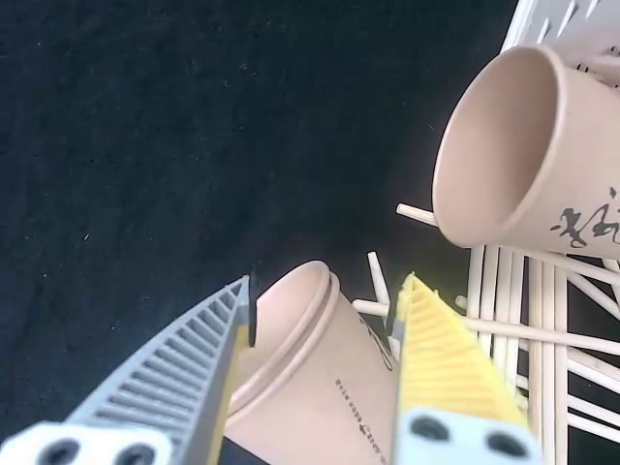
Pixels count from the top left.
Q1. Is the chopsticks @ (x=527, y=310) located more distant from the camera compared to pixel (x=445, y=365)?
A) No
B) Yes
A1. B

Q2. If I'm looking through this camera, how far away is pixel (x=363, y=294)?
A) 35.7 centimetres
B) 21.8 centimetres
A2. B

Q3. Pixel (x=147, y=404) closer than pixel (x=357, y=230)?
A) No
B) Yes
A3. B

Q4. Checking: how far is pixel (x=481, y=138) from my camera right now?
A) 9.3 centimetres
B) 20.0 centimetres
C) 13.6 centimetres
A4. B

Q5. Find the distance between pixel (x=481, y=138) and the chopsticks @ (x=527, y=310).
A) 41.2 centimetres
B) 8.9 centimetres
C) 4.2 centimetres
D) 19.2 centimetres
A5. B

Q6. How far is pixel (x=128, y=387) from me, looking through this camera?
A) 13.2 centimetres
B) 8.6 centimetres
A6. B

Q7. What's the depth to pixel (x=496, y=168)?
A) 36.6 centimetres
B) 19.8 centimetres
C) 67.6 centimetres
A7. B

